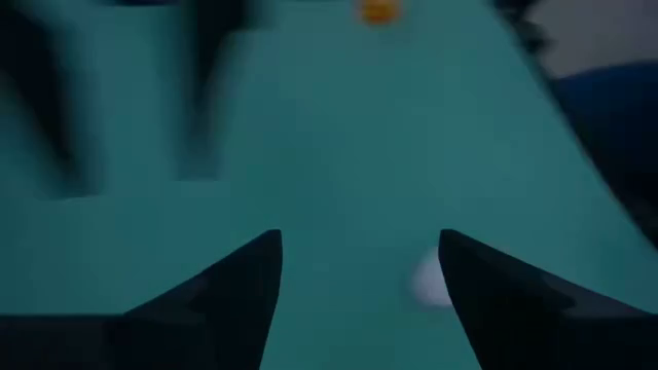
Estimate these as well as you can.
Query: Farther one, the spot at (x=432, y=28) or the spot at (x=337, y=303)?
Result: spot at (x=432, y=28)
Query: Give me the range from the camera to the spot at (x=259, y=249). Measure in centimeters. Just the number.
Result: 8.9
Query: What's the z-distance of the spot at (x=150, y=15) from the camera? Measure in centimeters. Just the number.
Result: 32.0
Query: Depth of the spot at (x=115, y=158) from the viewer? Measure in centimeters. Just the number.
Result: 26.5
Query: How far off is the spot at (x=296, y=105) from whoever took this picture? Measure in centimeters. Just the number.
Result: 28.8
Query: The spot at (x=125, y=133) is how far from the camera? Measure in centimeters. Just the number.
Result: 27.4
